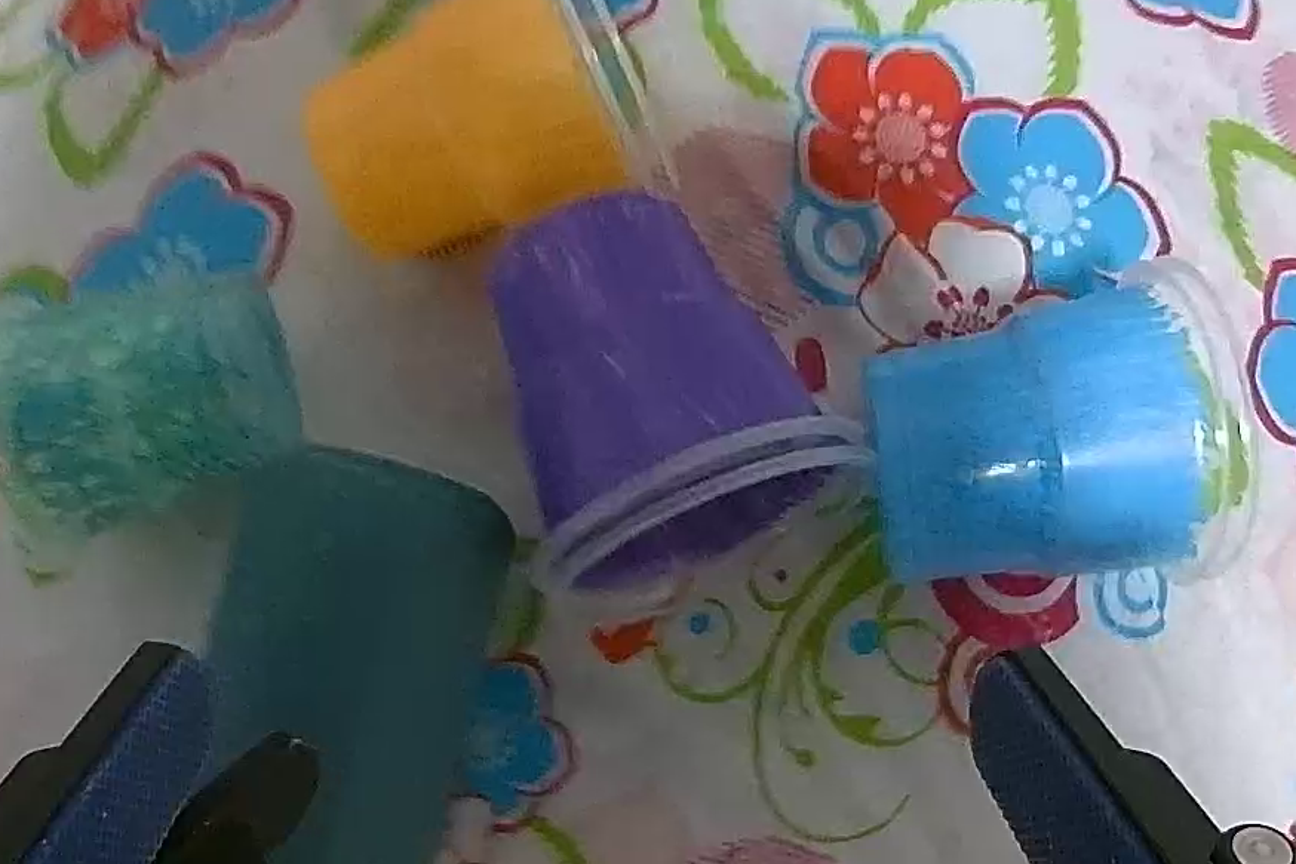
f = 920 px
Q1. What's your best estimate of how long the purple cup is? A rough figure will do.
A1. 4 in

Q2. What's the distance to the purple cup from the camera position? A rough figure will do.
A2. 7 in

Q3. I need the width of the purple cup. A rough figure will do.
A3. 2 in

